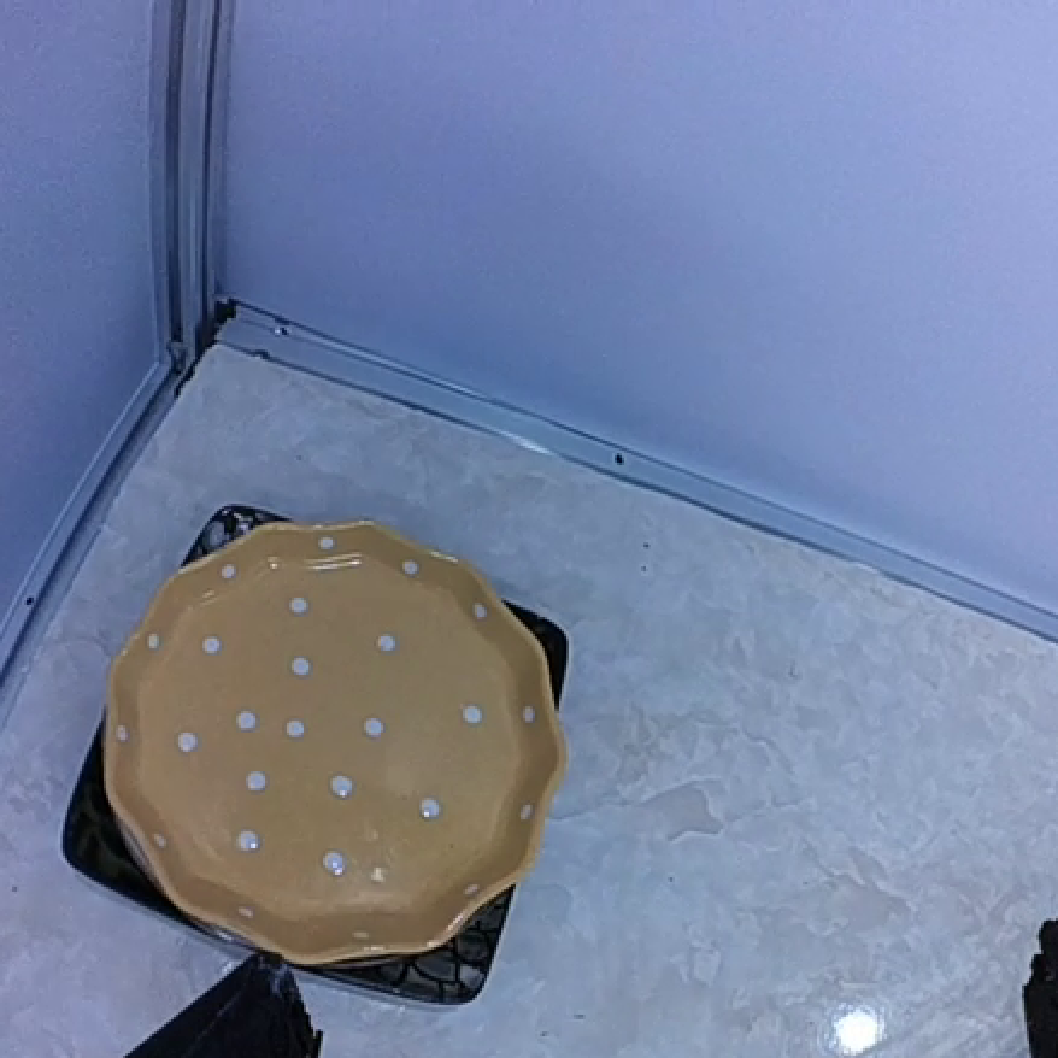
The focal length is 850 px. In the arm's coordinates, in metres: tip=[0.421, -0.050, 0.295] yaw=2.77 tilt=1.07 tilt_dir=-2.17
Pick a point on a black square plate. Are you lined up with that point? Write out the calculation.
Black square plate: pixel (430, 970)
Where the gripper would land if it went straight down: (410, 1041)
Gap right in the image ≈ 0.004 m
Gap up in the image ≈ 0.031 m
Image right, in the arm's axes = (cos(yaw), sin(yaw)) = (cos(2.77), sin(2.77)) = (-0.932, 0.363)
Image up, in the arm's axes = (-sin(yaw), cos(yaw)) = (-0.363, -0.932)
Move = gap right × image right + gap up × image up = 0.004 × (-0.932, 0.363) + 0.031 × (-0.363, -0.932) = (-0.015, -0.027) m
Target = tip + move = (0.421, -0.050) + (-0.015, -0.027) = (0.406, -0.077) m
Length of the move = √((-0.015)² + (-0.027)²) = 0.031 m
Lined up (within 0.02 m)? 0.031 ≥ 0.02, so no
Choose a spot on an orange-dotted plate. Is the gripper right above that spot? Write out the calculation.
Orange-dotted plate: pixel (328, 736)
Where the gripper would land if it went straight down: (410, 1041)
Gap right in the image ≈ -0.048 m
Gap up in the image ≈ 0.121 m
Image right, in the arm's axes = (cos(yaw), sin(yaw)) = (cos(2.77), sin(2.77)) = (-0.932, 0.363)
Image up, in the arm's axes = (-sin(yaw), cos(yaw)) = (-0.363, -0.932)
Move = gap right × image right + gap up × image up = -0.048 × (-0.932, 0.363) + 0.121 × (-0.363, -0.932) = (0.001, -0.130) m
Target = tip + move = (0.421, -0.050) + (0.001, -0.130) = (0.422, -0.180) m
Length of the move = √(0.001² + (-0.130)²) = 0.130 m
Lined up (within 0.02 m)? 0.130 ≥ 0.02, so no
